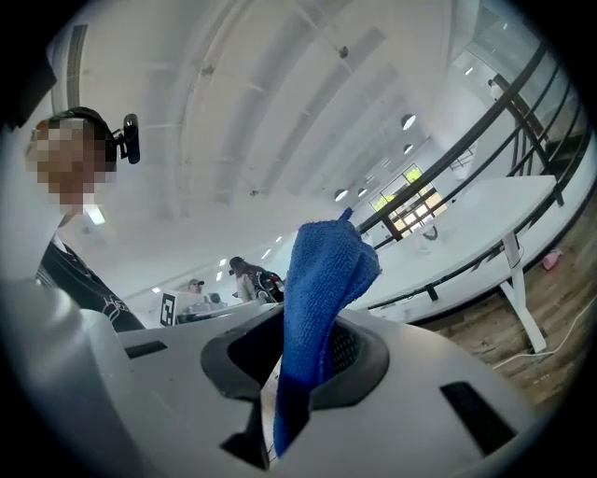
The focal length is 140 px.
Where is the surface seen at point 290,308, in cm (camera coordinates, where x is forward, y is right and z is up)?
(8.5, -0.5, -4.6)

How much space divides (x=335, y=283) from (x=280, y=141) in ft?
12.806

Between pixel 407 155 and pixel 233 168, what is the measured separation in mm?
7499

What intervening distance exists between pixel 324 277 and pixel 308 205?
19.065 ft

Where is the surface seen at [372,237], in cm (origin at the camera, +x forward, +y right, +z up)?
(704.4, 393.2, -5.1)

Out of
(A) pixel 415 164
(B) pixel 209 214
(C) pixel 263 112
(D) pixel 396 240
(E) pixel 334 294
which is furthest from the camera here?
(A) pixel 415 164

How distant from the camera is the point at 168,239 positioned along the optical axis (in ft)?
8.280

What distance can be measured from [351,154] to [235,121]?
427.6 cm

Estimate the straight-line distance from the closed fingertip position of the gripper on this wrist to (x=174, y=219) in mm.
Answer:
3826

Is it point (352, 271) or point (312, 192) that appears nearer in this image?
point (352, 271)

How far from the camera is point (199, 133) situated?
1.712 m

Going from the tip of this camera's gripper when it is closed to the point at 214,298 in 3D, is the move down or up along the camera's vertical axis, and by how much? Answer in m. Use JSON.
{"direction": "down", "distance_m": 0.058}

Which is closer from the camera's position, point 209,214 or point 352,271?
point 352,271

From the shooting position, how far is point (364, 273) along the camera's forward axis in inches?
3.48

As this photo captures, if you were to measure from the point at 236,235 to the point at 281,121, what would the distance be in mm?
3095

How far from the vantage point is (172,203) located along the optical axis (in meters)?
2.272

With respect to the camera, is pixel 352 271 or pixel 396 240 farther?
pixel 396 240

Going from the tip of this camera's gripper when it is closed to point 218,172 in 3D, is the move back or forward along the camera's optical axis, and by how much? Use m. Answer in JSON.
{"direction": "forward", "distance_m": 2.554}

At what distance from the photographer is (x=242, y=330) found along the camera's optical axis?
2.58 inches

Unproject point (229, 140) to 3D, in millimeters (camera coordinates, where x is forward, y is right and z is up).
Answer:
(2230, -1315, 1832)

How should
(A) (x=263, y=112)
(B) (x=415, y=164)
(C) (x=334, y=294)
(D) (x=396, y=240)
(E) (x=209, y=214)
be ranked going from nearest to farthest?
(C) (x=334, y=294) → (D) (x=396, y=240) → (A) (x=263, y=112) → (E) (x=209, y=214) → (B) (x=415, y=164)

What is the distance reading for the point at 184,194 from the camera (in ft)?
7.589

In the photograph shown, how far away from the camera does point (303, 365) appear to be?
0.235ft

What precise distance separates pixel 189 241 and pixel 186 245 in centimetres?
12.6

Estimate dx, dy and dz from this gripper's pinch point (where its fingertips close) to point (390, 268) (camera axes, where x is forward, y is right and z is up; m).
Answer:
(0.518, 0.462, -0.105)

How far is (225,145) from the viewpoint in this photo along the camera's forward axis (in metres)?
2.243

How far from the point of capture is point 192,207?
9.497 ft
